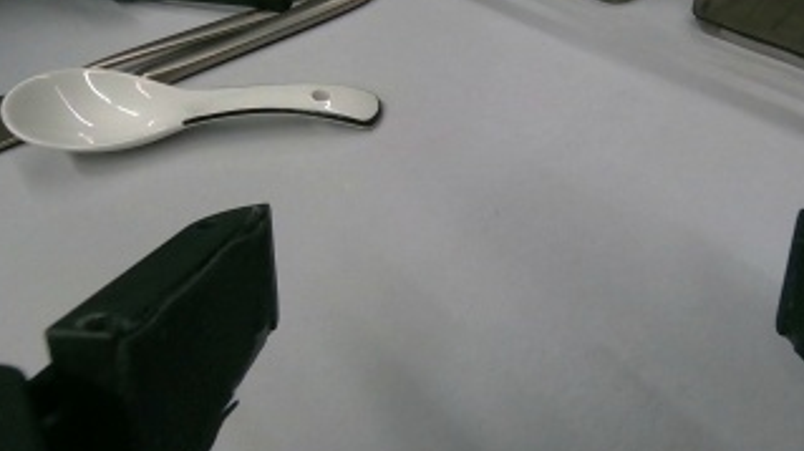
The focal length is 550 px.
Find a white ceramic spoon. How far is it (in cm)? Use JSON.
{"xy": [114, 109], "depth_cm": 20.1}
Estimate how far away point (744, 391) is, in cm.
11.9
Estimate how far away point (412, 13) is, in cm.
23.8
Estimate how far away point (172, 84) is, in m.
0.23
